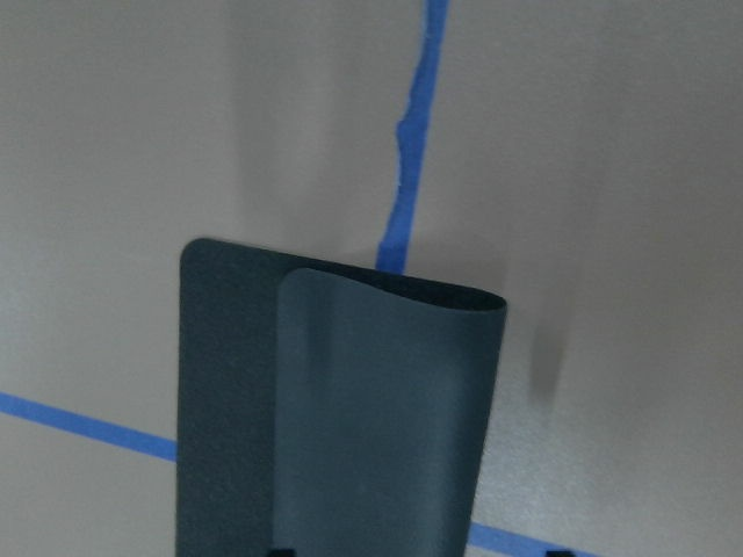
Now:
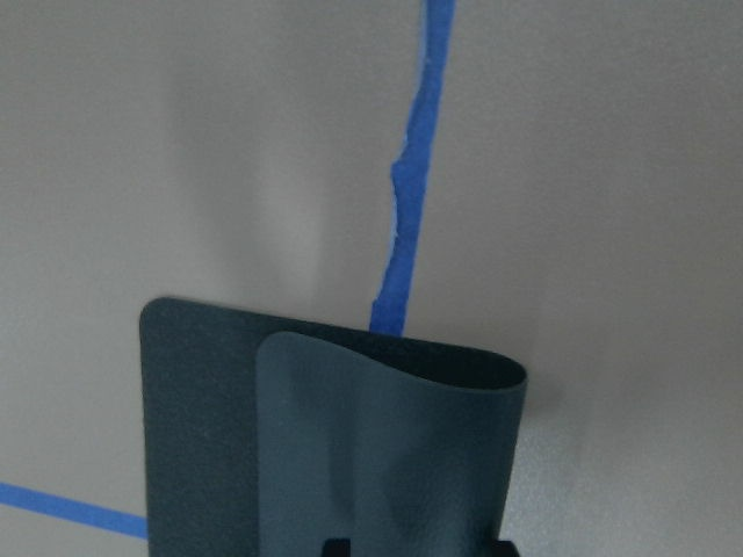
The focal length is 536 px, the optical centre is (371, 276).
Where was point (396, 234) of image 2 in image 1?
[399, 184]
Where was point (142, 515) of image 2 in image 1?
[172, 439]
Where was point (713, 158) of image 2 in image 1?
[666, 119]
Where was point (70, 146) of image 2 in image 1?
[131, 108]
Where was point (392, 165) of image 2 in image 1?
[398, 124]
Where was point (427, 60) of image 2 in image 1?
[428, 36]
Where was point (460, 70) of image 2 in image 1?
[455, 44]
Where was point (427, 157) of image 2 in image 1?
[427, 117]
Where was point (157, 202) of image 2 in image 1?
[200, 156]
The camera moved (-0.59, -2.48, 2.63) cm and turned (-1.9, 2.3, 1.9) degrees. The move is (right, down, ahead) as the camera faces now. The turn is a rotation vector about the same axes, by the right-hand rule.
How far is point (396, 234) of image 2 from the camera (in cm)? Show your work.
In image 1: (399, 184)
Lens distortion: small
With the camera's turn undone = (399, 184) rotated by (1.9, -2.3, -1.9) degrees = (374, 165)
Disparity in y = 165 − 234 = -69 px
Pixels from centre = 165 − 276 = -111 px
Depth = (focal length × move down − pixels from centre × move ahead) / disparity = (536 × (-2.48) − (-111) × 2.63) / (-69) = (-1329.28 − (-291.93)) / (-69) = -1037.35 / (-69) = 15.0 cm
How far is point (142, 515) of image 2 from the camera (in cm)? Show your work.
In image 1: (172, 439)
Lens distortion: small
With the camera's turn undone = (172, 439) rotated by (1.9, -2.3, -1.9) degrees = (155, 429)
Disparity in y = 429 − 515 = -86 px
Pixels from centre = 429 − 276 = 153 px
Depth = (focal length × move down − pixels from centre × move ahead) / disparity = (536 × (-2.48) − 153 × 2.63) / (-86) = (-1329.28 − 402.39) / (-86) = -1731.67 / (-86) = 20.1 cm
